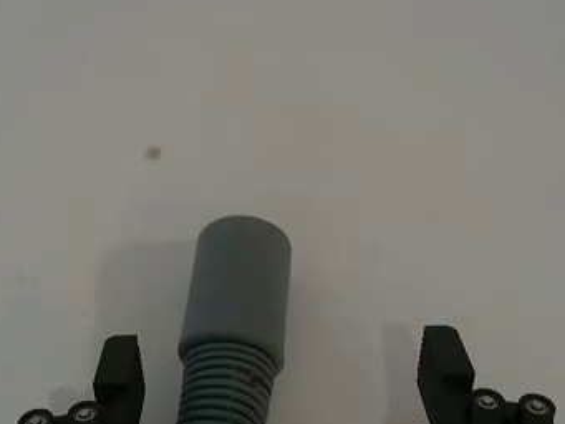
Q: What's nearer the camera in this picture, the surface at (116, 290) or the surface at (469, 19)?
A: the surface at (116, 290)
Q: What's the depth to the surface at (487, 358)? A rough figure will do. Don't use digits.
A: nineteen centimetres
Q: Compute the depth of the surface at (80, 73) in camera coordinates. A rough figure will do. Don't use digits.
A: twenty-five centimetres
Q: Could you work out the distance between the surface at (158, 259) and the surface at (204, 174)? A rough figure will do. Don't use digits.
A: four centimetres
